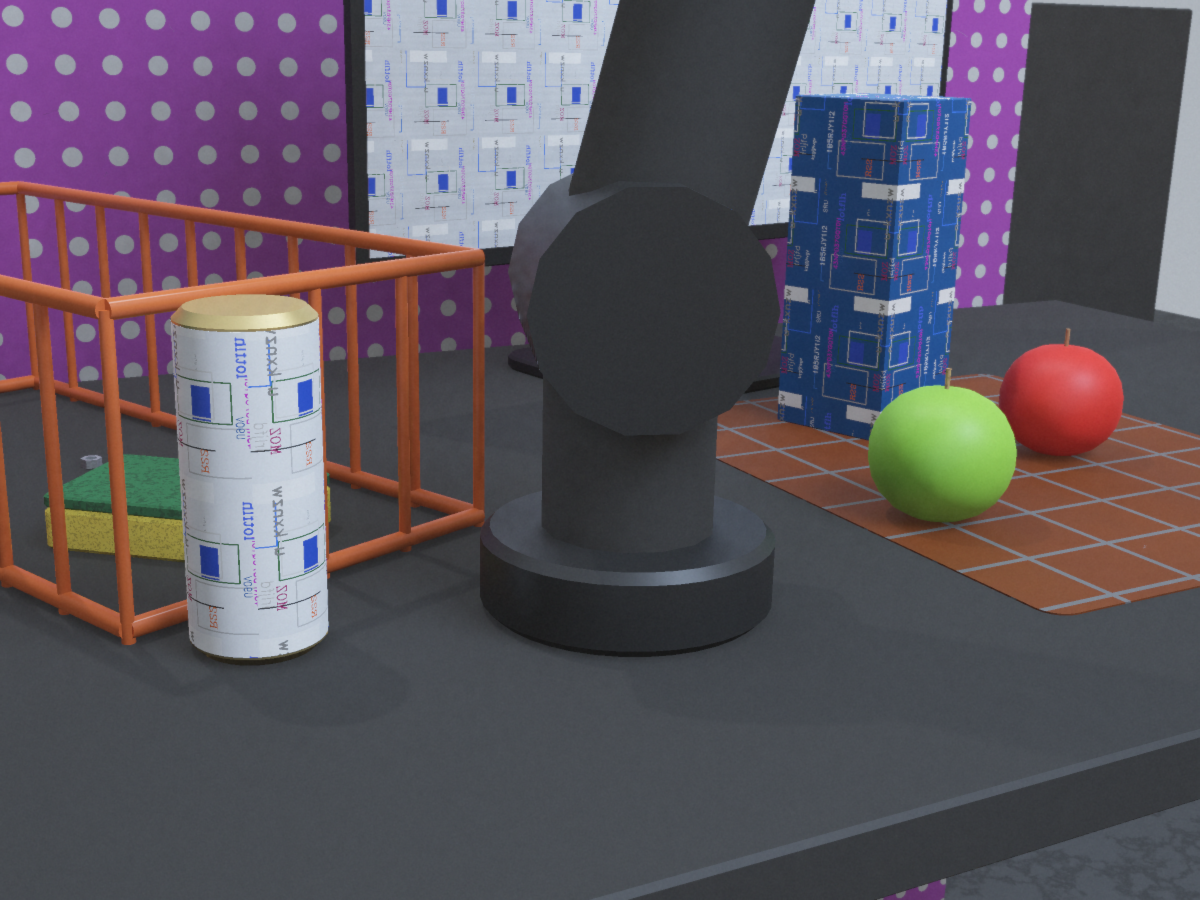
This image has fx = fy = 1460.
Depth comparison between the can @ (251, 476) and the nut @ (91, 462): which is farther? Answer: the nut
Which is closer to where the photo was taken from, the spot at (874, 858) or the box @ (870, 254)? Answer: the spot at (874, 858)
Which is nearer in depth, the spot at (787, 189) or the spot at (214, 333)? Answer: the spot at (214, 333)
